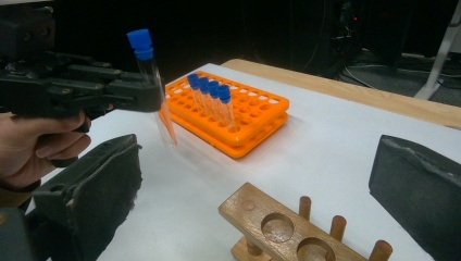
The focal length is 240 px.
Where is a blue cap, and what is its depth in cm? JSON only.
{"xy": [138, 36], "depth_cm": 17.7}
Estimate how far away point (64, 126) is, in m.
0.196
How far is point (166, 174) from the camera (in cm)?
34.8
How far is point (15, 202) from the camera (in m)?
0.242
